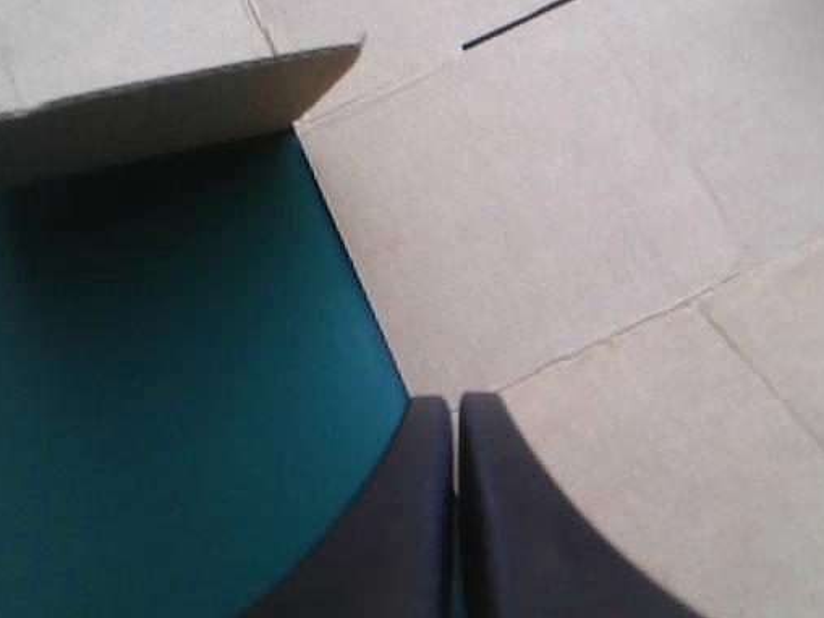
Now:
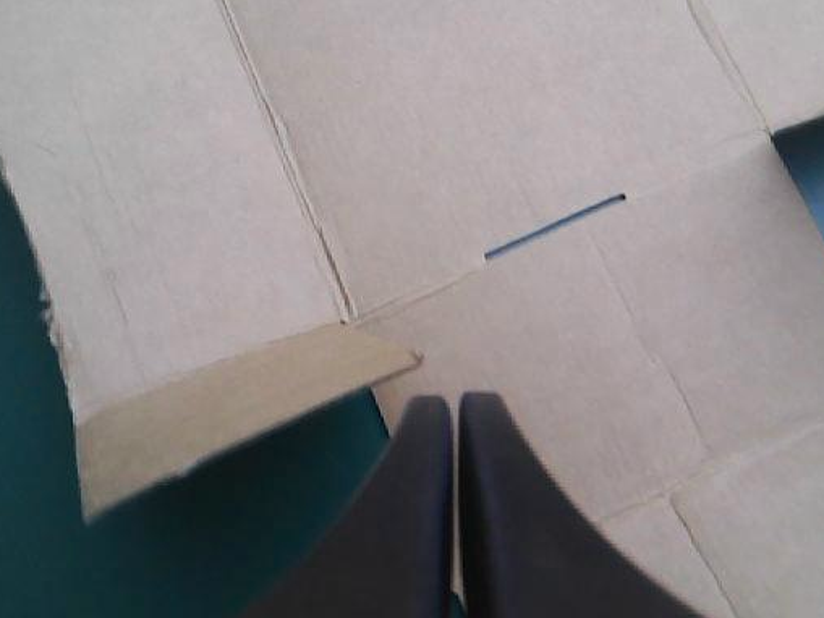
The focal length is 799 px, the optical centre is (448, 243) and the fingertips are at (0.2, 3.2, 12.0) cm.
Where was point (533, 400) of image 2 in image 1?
[524, 201]
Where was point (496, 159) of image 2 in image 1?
out of view
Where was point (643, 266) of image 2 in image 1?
[654, 44]
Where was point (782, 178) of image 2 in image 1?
out of view
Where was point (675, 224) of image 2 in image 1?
out of view
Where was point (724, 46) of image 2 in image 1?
out of view
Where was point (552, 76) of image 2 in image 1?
out of view
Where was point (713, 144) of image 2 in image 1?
out of view
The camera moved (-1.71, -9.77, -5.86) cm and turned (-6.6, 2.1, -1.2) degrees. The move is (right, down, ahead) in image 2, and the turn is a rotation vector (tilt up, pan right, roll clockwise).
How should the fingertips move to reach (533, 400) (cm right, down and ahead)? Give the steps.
Same point in image 1: (524, 201)
Lens distortion: small
With the camera's turn undone = (524, 201) rotated by (6.6, -2.1, 1.2) degrees = (497, 109)
Disparity in y = 109 - 400 = -291 px
Pixels from centre = 109 - 243 = -134 px
Depth = (focal length × move down - pixels from centre × move ahead) / disparity = (799 × (-9.77) - (-134) × (-5.86)) / (-291) = (-7806.23 - 785.24) / (-291) = -8591.47 / (-291) = 29.5 cm
Right of the camera = (x - centre x) × depth / focal length = (533 - 448) × 29.5 / 799 = 3.1 cm
Down from the camera = (y - centre y) × depth / focal length = (400 - 243) × 29.5 / 799 = 5.8 cm
From the fingertips = (right, down, depth) - fingertips = (3.1, 5.8, 29.5) - (0.2, 3.2, 12.0) = (2.9, 2.6, 17.5) cm
If I closed now, would that point be between the fingertips? no
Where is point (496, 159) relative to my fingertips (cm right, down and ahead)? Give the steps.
Same point in image 1: out of view, so can't triangulate
Estimated depth ≈ 31.5 cm
Right of the camera = (x - centre x) × depth / focal length = (496 - 448) × 31.5 / 799 = 1.9 cm
Down from the camera = (y - centre y) × depth / focal length = (159 - 243) × 31.5 / 799 = -3.3 cm
From the fingertips = (right, down, depth) - fingertips = (1.9, -3.3, 31.5) - (0.2, 3.2, 12.0) = (1.7, -6.5, 19.5) cm
If I closed now, would that point be between the fingertips? no
